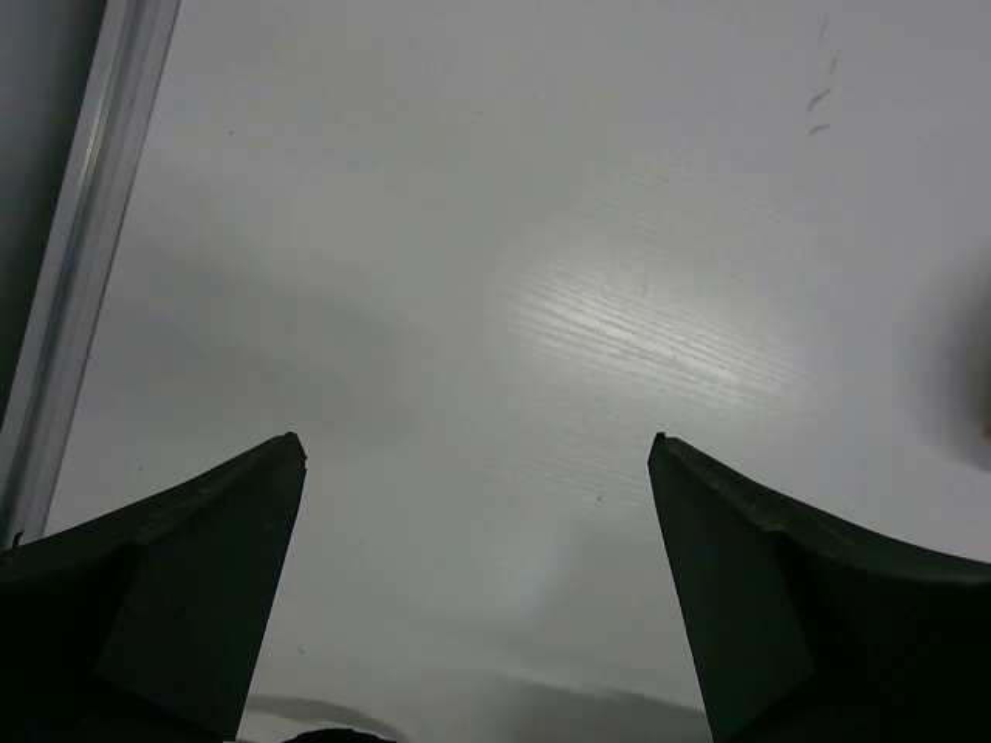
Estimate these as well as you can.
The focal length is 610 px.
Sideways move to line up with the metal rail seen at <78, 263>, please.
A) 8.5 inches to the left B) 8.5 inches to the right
A) 8.5 inches to the left
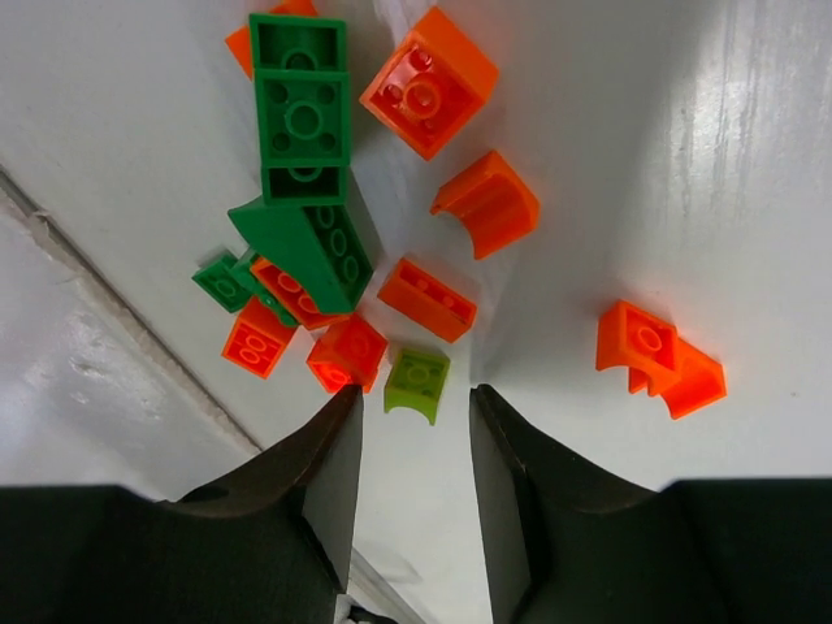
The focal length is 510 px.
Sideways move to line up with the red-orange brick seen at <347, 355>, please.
0.7 inches to the left.
